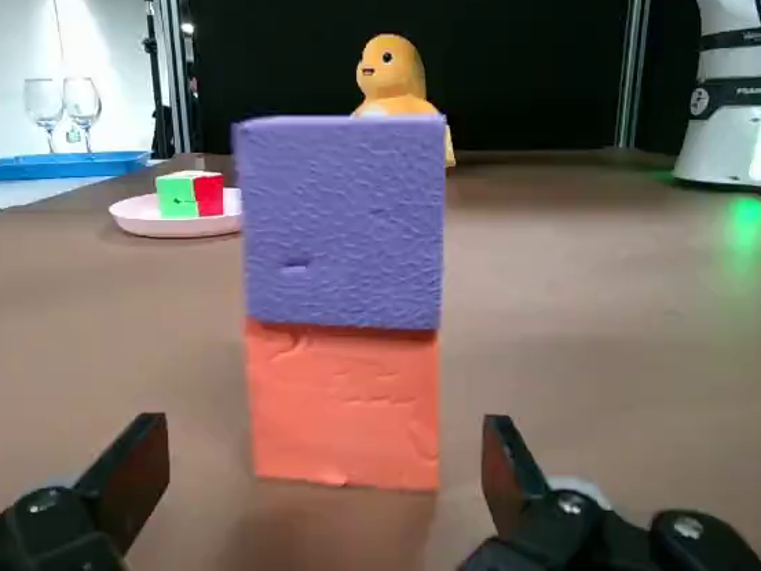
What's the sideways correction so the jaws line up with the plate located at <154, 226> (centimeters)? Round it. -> About 19 centimeters to the left.
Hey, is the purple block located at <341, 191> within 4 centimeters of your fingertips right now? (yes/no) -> no
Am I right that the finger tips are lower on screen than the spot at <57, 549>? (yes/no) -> No.
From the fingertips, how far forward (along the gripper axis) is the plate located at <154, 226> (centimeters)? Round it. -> The plate located at <154, 226> is 36 centimeters ahead.
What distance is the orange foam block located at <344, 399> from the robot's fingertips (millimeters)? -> Looks like 19 millimeters.
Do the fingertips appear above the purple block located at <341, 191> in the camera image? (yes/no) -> No.
